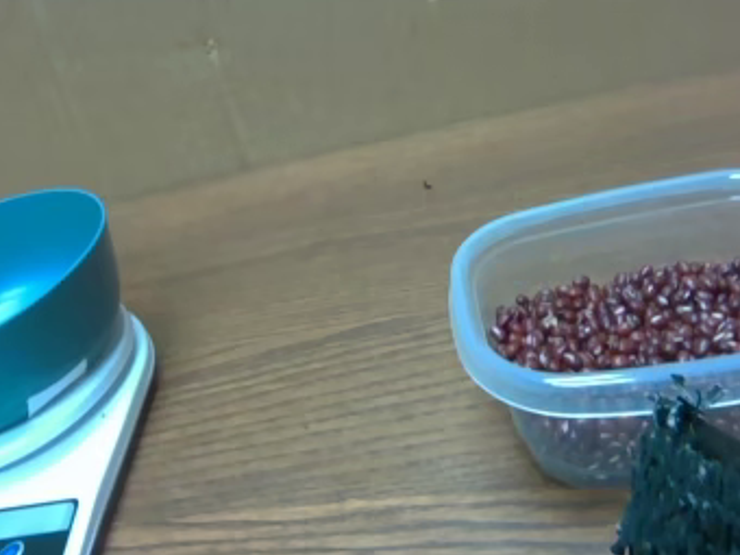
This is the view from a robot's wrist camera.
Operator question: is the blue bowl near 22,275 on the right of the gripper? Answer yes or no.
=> no
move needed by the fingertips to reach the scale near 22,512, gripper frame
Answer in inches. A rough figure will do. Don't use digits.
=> left: five inches / down: eight inches / forward: six inches
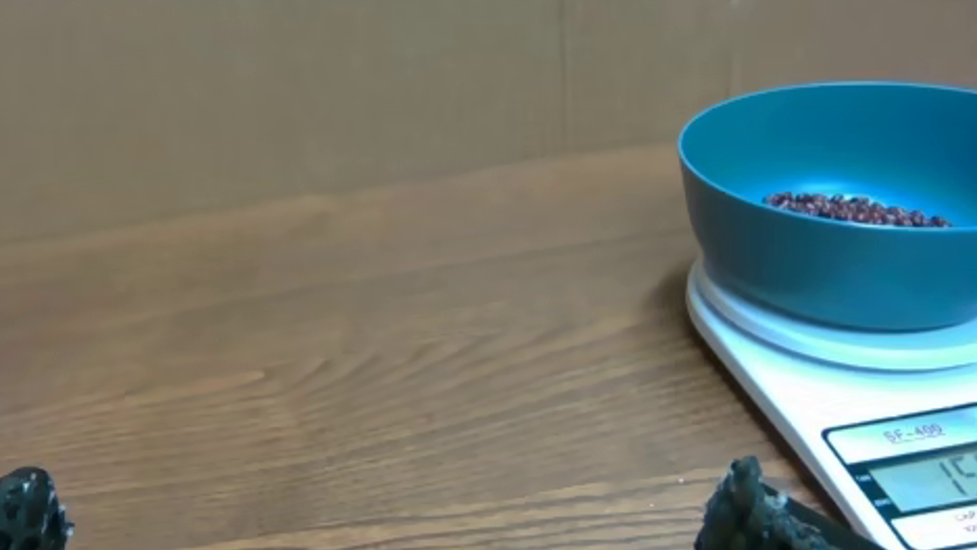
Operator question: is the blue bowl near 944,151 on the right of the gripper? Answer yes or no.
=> yes
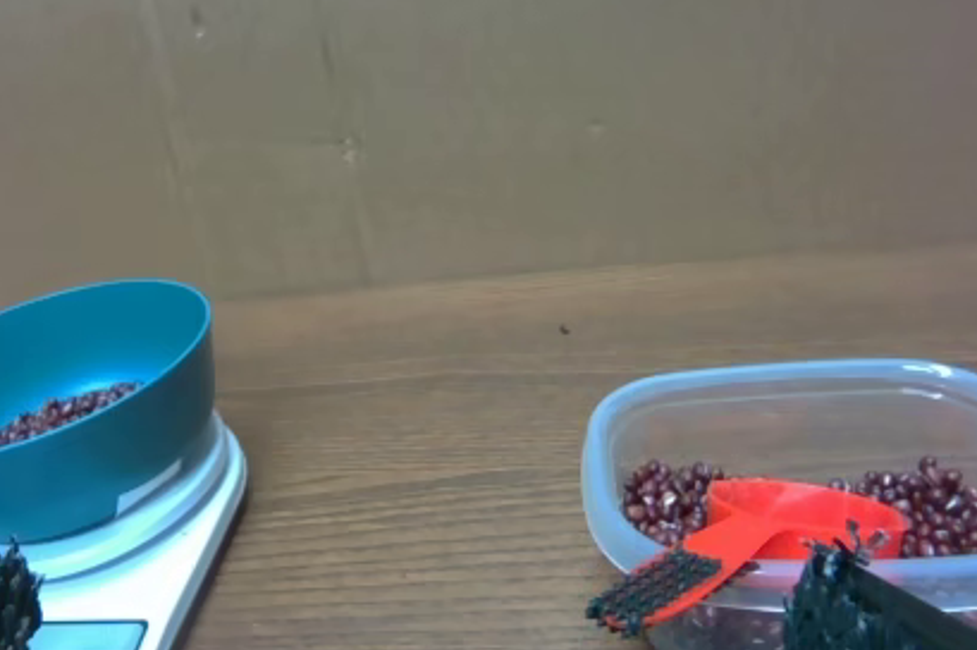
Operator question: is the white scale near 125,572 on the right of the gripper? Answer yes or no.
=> no
